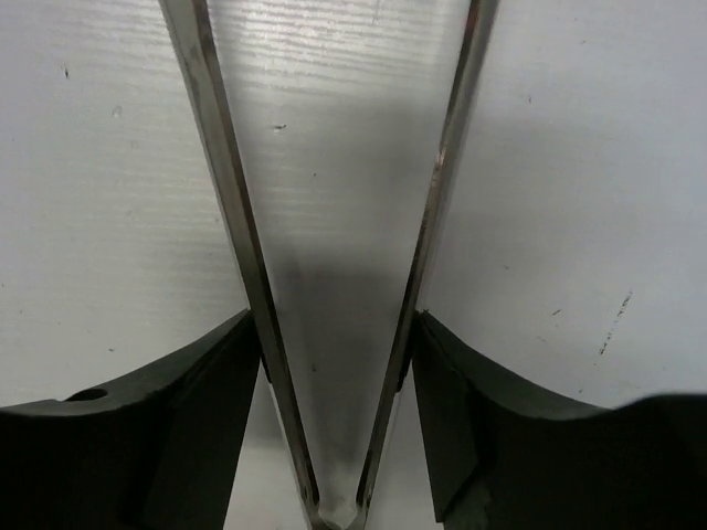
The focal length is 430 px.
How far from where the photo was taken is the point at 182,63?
117mm

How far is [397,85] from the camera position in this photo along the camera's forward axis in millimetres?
124

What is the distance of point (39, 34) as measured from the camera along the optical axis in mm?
117

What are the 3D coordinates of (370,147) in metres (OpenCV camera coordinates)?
(0.005, -0.037, 0.130)

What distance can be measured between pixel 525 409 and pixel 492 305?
86 millimetres

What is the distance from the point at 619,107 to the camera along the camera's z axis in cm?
12.7

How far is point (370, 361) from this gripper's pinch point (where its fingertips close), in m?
0.022

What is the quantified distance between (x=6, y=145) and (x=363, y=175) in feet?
0.351

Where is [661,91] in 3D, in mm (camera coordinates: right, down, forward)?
(90, -53, 125)

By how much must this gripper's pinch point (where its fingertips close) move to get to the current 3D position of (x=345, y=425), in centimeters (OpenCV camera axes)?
(0.3, 4.3, 1.8)

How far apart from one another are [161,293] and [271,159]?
0.059 m

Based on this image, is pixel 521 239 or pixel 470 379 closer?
pixel 470 379

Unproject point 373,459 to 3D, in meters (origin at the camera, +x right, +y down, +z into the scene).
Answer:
(0.008, 0.075, 0.171)

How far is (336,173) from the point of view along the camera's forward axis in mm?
132

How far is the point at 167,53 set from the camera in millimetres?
120

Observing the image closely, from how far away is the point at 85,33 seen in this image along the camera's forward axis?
0.385 ft

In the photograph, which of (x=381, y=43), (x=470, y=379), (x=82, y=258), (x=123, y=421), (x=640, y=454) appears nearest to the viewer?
(x=640, y=454)

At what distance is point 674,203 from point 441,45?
0.091 meters

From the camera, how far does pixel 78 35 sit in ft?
0.386

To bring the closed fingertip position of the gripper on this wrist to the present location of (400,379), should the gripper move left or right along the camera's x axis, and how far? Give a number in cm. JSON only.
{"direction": "right", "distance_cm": 2.3}

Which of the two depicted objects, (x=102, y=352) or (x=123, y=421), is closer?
(x=123, y=421)

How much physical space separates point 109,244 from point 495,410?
0.128 m

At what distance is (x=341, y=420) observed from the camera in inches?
6.54

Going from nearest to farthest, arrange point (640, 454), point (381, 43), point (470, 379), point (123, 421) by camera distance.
point (640, 454) → point (123, 421) → point (470, 379) → point (381, 43)

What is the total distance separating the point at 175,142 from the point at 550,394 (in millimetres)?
119

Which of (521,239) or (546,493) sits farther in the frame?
(521,239)

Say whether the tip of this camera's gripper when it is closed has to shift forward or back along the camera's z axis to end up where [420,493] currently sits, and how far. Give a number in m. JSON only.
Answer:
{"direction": "forward", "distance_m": 0.032}
